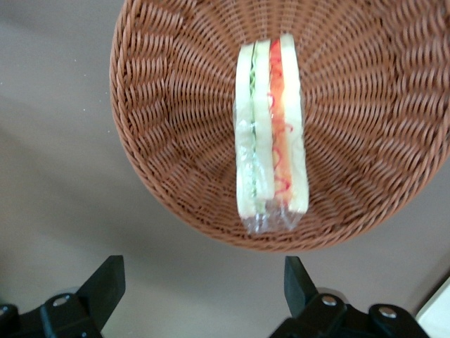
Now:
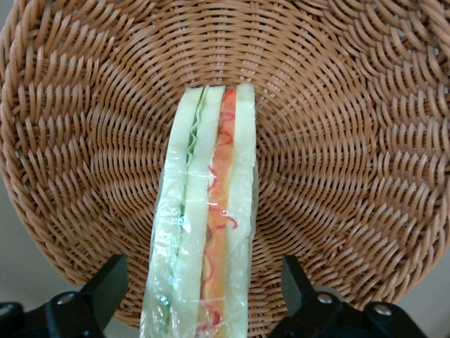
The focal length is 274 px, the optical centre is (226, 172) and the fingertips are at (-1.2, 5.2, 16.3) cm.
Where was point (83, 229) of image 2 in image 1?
[170, 169]
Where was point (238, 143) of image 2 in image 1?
[286, 76]
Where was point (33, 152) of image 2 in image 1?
[135, 110]
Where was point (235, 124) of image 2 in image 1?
[282, 64]
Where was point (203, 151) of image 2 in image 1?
[261, 85]
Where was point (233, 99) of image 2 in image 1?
[278, 47]
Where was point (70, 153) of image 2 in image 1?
[156, 111]
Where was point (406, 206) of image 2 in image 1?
[422, 115]
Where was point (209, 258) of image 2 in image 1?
[276, 151]
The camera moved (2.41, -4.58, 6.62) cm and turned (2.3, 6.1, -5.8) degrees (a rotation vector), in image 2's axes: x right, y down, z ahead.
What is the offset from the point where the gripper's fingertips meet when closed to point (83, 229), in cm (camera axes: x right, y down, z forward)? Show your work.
Same point in image 1: (170, 169)
Lens distortion: small
Without the rotation = (170, 169) rotated by (-2.3, -6.1, 5.8) degrees = (139, 173)
Disparity in x = 139 − 83 = 56 px
Pixels from centre = 139 − 226 = -87 px
Depth = (focal length × move right − pixels from centre × move ahead) / disparity = (274 × 2.41 − (-87) × 6.62) / 56 = (660.34 − (-575.94)) / 56 = 1236.28 / 56 = 22.1 cm
Right of the camera ≈ -11.7 cm
Down from the camera ≈ 4.7 cm
From the fingertips = (right, down, depth) − fingertips = (-11.7, 4.7, 22.1) − (-1.2, 5.2, 16.3) = (-10.5, -0.5, 5.8) cm
Would the fingertips close on that exact spot? no
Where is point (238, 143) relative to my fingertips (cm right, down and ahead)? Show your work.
Same point in image 1: (286, 76)
Lens distortion: small
Without the rotation = (286, 76) rotated by (-2.3, -6.1, 5.8) degrees = (264, 95)
Disparity in y = 95 − 143 = -48 px
Pixels from centre = 95 − 172 = -77 px
Depth = (focal length × move down − pixels from centre × move ahead) / disparity = (274 × (-4.58) − (-77) × 6.62) / (-48) = (-1254.92 − (-509.74)) / (-48) = -745.18 / (-48) = 15.5 cm
Right of the camera = (x − centre x) × depth / focal length = (238 − 226) × 15.5 / 274 = 0.7 cm
Down from the camera = (y − centre y) × depth / focal length = (143 − 172) × 15.5 / 274 = -1.6 cm
From the fingertips = (right, down, depth) − fingertips = (0.7, -1.6, 15.5) − (-1.2, 5.2, 16.3) = (1.9, -6.8, -0.8) cm
Would the fingertips close on that exact spot? no
